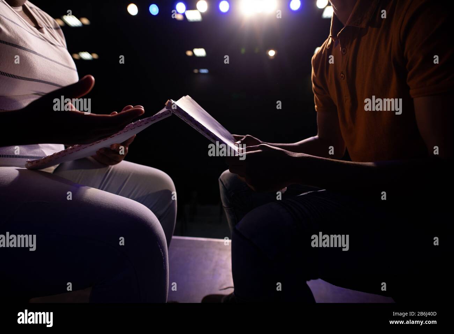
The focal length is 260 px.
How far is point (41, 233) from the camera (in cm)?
58.8
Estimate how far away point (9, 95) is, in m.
0.781
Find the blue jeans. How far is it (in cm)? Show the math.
Pixel: (301, 261)
Edge pixels: (232, 232), (439, 258)
Size in the image = √((439 − 232)² + (258 − 232)²) = 209 px
Real size ≈ 51.0 cm
Distance = focal length × real size / size in the image = 260 × 51.0 / 209 = 63.4 cm
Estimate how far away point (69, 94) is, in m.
0.579
